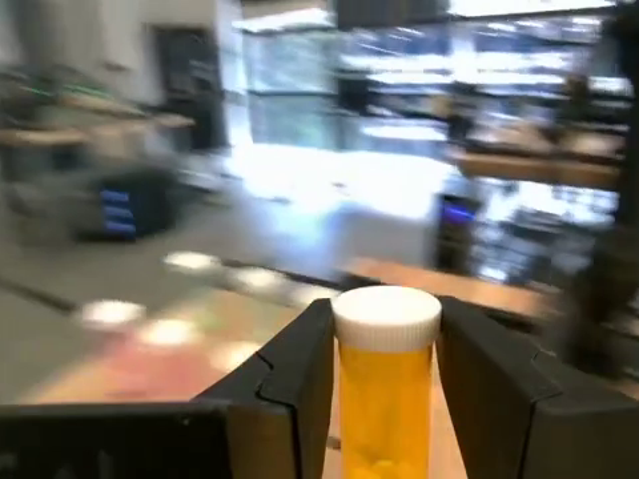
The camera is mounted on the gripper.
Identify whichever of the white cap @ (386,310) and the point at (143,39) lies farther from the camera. The point at (143,39).
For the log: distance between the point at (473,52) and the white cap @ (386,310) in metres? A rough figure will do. 4.3 meters.
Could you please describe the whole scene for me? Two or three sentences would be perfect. A translucent orange bottle with a white ridged cap stands between two dark gripper fingers at the bottom of the view. Behind it, blurred items with whitish tops sit on a light brown surface. The rest is a blurry indoor space with a grey floor, bright light and large windows or glass panels.
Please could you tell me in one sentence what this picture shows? It shows a white-capped orange bottle between the dark fingers of a gripper, in front of a blurry indoor space.
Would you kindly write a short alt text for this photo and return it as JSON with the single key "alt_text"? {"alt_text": "An orange bottle with a white cap between dark gripper fingers, with a blurred, brightly lit room behind it"}
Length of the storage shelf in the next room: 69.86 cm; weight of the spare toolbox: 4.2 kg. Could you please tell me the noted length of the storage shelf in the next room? 69.86 cm
